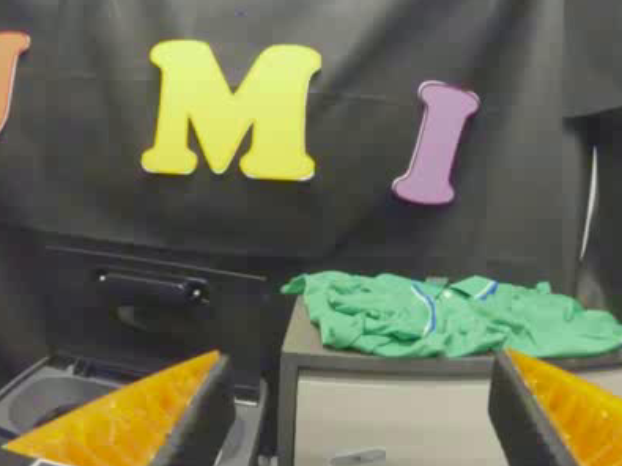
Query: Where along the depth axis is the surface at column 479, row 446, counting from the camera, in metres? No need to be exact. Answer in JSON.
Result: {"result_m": 0.45}
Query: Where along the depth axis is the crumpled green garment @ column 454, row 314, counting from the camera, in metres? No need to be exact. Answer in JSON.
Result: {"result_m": 0.55}
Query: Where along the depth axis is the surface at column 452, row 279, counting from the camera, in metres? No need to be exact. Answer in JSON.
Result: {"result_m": 1.09}
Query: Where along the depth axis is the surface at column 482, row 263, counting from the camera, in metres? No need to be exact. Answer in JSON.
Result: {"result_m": 1.08}
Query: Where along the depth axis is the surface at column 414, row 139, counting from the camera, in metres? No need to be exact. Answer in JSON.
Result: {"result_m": 1.03}
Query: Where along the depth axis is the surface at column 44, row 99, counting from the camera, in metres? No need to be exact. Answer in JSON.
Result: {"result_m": 1.00}
